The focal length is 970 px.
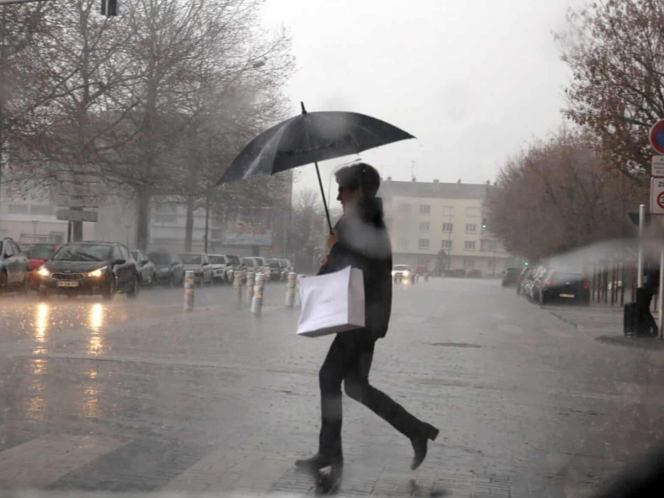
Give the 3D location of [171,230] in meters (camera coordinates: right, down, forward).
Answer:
(-11.23, -1.30, 67.90)

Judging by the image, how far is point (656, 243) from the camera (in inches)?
877

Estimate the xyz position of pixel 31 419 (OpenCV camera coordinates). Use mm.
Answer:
(-2225, 1264, 7200)

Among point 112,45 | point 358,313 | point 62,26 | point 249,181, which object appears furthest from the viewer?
point 249,181

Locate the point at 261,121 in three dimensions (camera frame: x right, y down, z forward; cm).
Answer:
(-322, -585, 4449)

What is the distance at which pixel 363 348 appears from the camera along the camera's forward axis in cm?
565

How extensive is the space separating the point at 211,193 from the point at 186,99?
6884 millimetres

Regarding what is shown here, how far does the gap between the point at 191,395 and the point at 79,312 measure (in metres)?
11.7

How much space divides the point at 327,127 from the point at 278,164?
17.3 inches

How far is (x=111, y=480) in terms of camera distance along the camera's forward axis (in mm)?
5449

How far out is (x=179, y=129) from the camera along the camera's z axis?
39.8 m

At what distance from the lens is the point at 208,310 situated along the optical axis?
75.3ft

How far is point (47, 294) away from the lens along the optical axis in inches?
1001

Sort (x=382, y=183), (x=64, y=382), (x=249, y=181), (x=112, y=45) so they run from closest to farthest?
(x=382, y=183) < (x=64, y=382) < (x=112, y=45) < (x=249, y=181)

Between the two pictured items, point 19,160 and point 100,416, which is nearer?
point 100,416

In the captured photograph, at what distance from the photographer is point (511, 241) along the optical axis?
230ft

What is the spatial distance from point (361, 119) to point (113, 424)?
114 inches

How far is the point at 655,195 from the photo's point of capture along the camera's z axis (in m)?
16.4

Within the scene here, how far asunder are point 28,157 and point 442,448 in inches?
1185

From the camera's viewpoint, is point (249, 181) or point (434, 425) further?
point (249, 181)

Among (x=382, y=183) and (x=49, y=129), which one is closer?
(x=382, y=183)

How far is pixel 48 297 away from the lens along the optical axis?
84.4 ft

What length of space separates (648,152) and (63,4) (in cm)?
1736
